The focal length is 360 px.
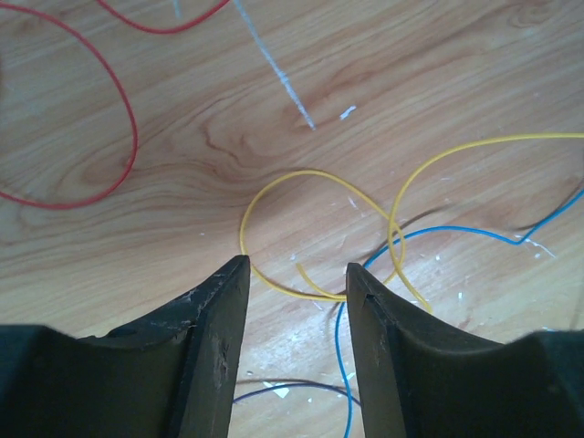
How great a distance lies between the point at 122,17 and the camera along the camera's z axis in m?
0.157

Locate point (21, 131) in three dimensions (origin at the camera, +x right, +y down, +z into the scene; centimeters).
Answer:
(-12.5, -4.1, 15.9)

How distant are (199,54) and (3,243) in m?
0.129

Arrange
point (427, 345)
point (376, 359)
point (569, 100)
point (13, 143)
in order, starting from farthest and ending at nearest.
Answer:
1. point (569, 100)
2. point (13, 143)
3. point (376, 359)
4. point (427, 345)

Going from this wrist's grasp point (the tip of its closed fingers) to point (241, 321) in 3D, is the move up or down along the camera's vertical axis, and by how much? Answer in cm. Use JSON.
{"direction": "down", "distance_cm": 1.8}

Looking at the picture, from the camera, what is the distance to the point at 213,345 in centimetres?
9.0

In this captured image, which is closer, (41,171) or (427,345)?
(427,345)

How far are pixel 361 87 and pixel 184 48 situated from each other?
0.087 m

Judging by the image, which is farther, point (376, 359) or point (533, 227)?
point (533, 227)

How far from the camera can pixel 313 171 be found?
18.3 centimetres

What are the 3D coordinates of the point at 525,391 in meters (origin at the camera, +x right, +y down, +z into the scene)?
(0.023, 0.018, 0.036)

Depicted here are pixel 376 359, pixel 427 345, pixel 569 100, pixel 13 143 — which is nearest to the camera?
pixel 427 345

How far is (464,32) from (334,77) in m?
0.073

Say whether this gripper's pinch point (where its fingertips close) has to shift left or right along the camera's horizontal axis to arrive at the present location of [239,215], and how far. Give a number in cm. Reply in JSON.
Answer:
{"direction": "left", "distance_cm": 2.9}

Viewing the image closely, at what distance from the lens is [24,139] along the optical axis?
160mm

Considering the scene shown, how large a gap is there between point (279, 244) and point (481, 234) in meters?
0.119

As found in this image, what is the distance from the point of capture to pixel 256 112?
0.174 metres

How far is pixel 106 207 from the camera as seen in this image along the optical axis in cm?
17.2

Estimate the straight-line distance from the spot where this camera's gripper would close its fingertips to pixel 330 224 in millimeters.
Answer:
50

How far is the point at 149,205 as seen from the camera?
17.5 centimetres

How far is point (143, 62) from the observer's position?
162 millimetres

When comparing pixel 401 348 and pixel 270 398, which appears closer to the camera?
pixel 401 348

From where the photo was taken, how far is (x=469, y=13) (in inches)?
7.11

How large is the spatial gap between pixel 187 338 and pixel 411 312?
2.13 inches

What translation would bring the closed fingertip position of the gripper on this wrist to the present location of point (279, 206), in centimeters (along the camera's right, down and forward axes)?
(-0.9, -2.7, 3.6)

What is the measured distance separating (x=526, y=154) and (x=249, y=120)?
157 mm

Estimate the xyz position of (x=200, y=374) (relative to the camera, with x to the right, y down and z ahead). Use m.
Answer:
(-0.022, 0.034, 0.079)
